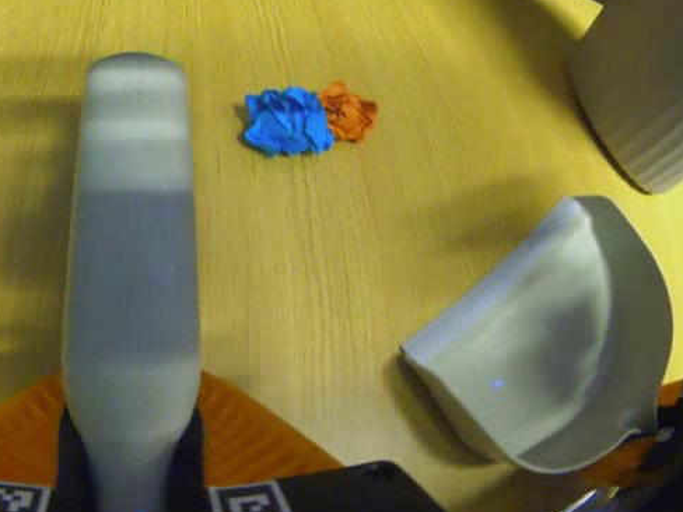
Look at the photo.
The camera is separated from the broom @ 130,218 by 10.6 centimetres.
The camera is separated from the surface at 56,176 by 17.4 centimetres.
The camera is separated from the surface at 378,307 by 22.5 centimetres.
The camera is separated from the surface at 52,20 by 19.4 centimetres.
